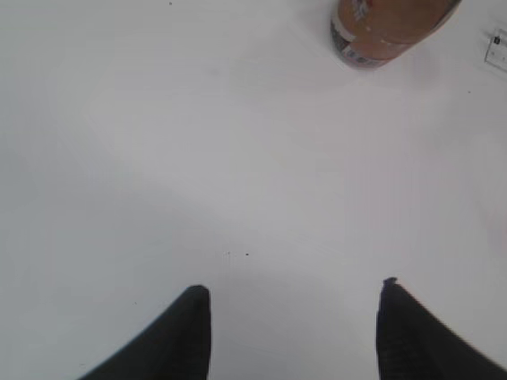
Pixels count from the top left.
[request] The bottle at (387, 32) sideways from the fingers: how far in cm? Roughly is fine. Return JSON. Positive means right.
[reply] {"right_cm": 6}
[request] Going 44 centimetres along the direction the fingers point: short of the bottle at (387, 32) still? Return JSON.
[reply] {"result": false}
[request] Vertically, in the tool's frame, how far is it from the tool tip's line to the bottle at (387, 32) in cm? Roughly is fine. Return JSON. Positive means up.
[reply] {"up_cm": 7}
